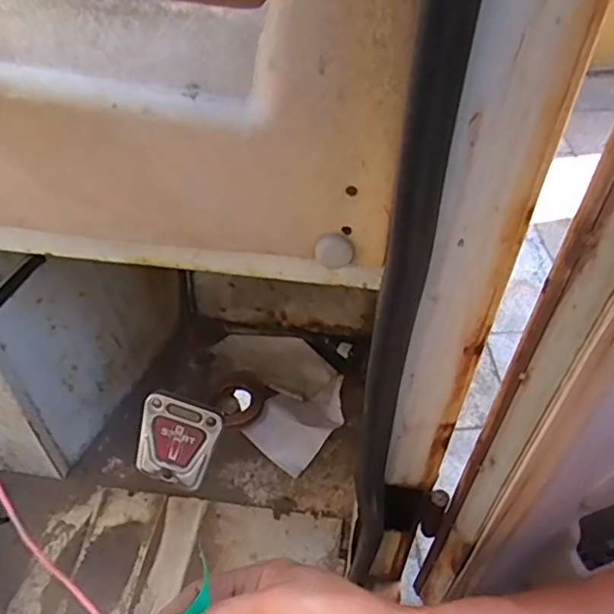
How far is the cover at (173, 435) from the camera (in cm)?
50.9
